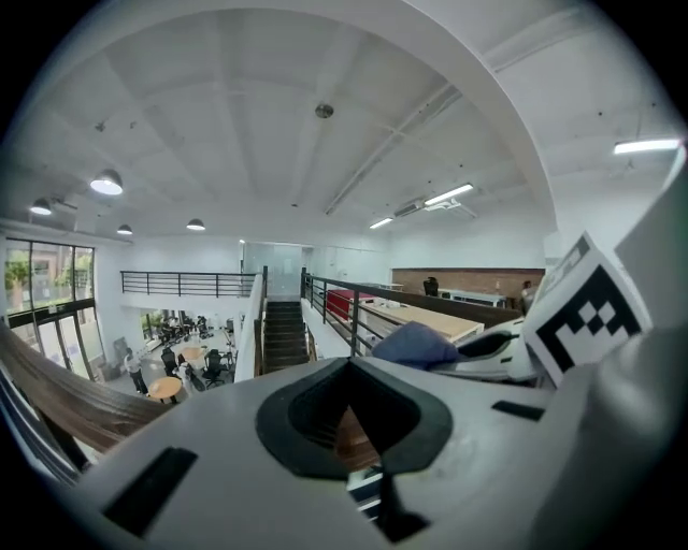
the spot at (197,287) camera distance (metres) = 4.78
camera-to-spot at (255,169) distance (metres) = 3.40
the spot at (248,352) depth value (metres) = 2.79
real distance the spot at (310,237) to the spot at (481,310) (metres) = 6.28
